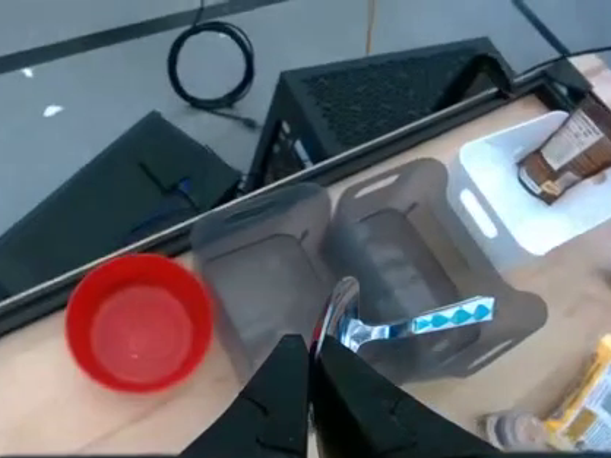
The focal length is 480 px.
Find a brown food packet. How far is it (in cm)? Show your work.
Pixel: (591, 145)
Endpoints: (552, 133), (593, 176)
Size in pixels = √((593 - 552)² + (176 - 133)²) = 59 px
Physical size ≈ 6.6 cm
Depth = focal length × physical size / size in pixels = 480 × 6.6 / 59 = 53.7 cm
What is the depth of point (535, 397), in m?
0.488
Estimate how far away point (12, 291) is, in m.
0.759
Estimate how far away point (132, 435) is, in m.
0.393
